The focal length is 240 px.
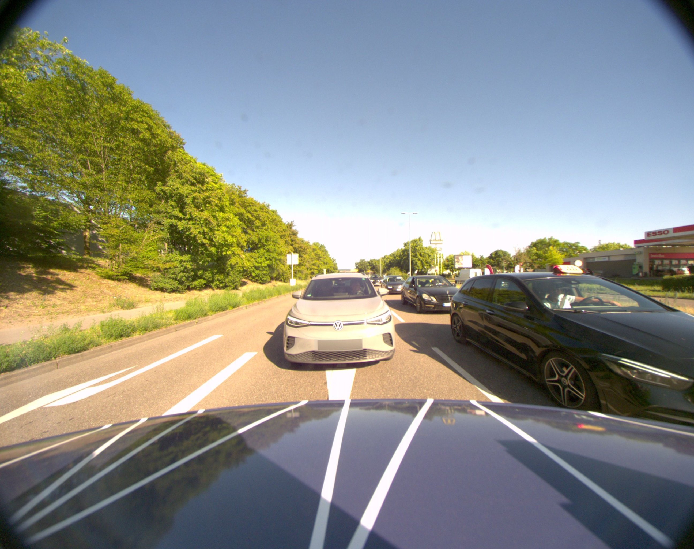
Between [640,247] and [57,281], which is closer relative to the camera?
[57,281]

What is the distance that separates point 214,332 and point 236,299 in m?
4.10

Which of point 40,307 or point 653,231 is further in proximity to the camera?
point 653,231

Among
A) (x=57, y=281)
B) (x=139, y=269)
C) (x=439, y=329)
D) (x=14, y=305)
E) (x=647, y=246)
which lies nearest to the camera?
(x=439, y=329)

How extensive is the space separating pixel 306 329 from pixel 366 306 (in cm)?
132

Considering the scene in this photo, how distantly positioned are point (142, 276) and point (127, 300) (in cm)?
596

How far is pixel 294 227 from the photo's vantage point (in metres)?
46.7

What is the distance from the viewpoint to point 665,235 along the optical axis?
87.8ft

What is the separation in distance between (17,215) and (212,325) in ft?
29.1

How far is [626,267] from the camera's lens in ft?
121

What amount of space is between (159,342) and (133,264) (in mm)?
9081

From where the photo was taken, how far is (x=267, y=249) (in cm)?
2855

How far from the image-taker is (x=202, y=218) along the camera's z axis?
13.6m

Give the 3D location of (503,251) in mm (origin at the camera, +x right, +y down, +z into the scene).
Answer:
(40173, -6519, 63009)

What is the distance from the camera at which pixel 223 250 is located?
17.1m

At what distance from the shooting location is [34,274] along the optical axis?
10.5 metres

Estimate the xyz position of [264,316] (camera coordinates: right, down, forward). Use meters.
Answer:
(-3.75, 1.74, 10.92)

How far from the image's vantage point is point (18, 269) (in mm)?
10287

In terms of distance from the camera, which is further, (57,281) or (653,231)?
(653,231)

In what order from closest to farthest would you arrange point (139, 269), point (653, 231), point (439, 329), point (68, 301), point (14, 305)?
point (439, 329)
point (14, 305)
point (68, 301)
point (139, 269)
point (653, 231)

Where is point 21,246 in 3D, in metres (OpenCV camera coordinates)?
(-15.65, -1.48, 11.68)

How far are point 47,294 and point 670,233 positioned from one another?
49.9 m

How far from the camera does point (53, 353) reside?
4637mm
